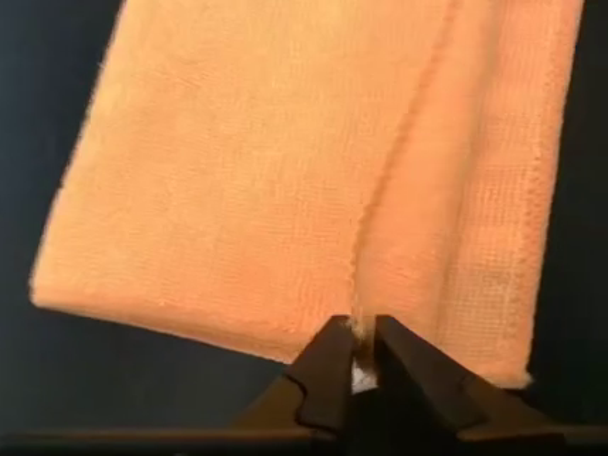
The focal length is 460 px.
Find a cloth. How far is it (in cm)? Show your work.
Pixel: (309, 179)
Edge pixels: (83, 131), (549, 197)
Size in pixels = sqrt((549 - 83)^2 + (197 - 131)^2) = 471 px
Actual size ≈ 16.2 cm
Depth = focal length * actual size / size in pixels = 460 * 16.2 / 471 = 15.8 cm
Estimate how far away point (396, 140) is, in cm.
14.4
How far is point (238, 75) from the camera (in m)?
0.16
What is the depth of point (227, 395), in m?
0.14
